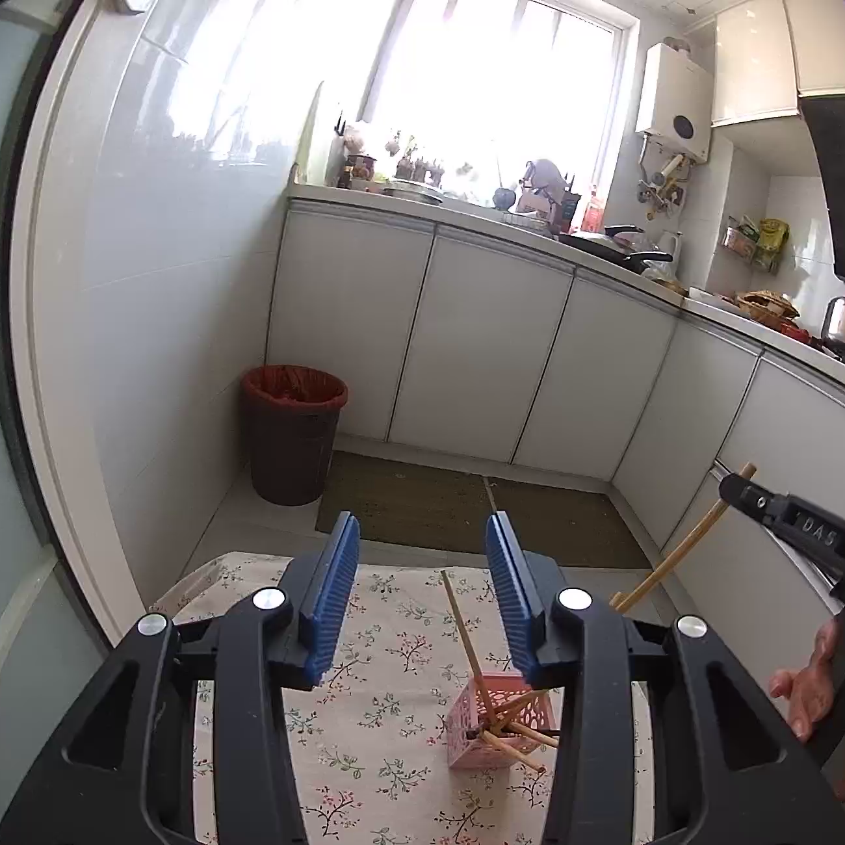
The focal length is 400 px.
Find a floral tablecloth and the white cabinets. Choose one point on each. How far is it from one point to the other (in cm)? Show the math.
Floral tablecloth: pixel (376, 708), depth ≈ 34.5 cm
White cabinets: pixel (480, 351), depth ≈ 111.1 cm
Gap in the image plane ≈ 54.8 cm
Depth gap = 111.1 - 34.5 = 76.6 cm
Total distance = √(gap in the image plane² + depth gap²) = √(54.8² + 76.6²) = 94.2 cm
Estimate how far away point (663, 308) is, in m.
1.06
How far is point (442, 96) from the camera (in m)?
1.29
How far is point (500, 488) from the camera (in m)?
1.30
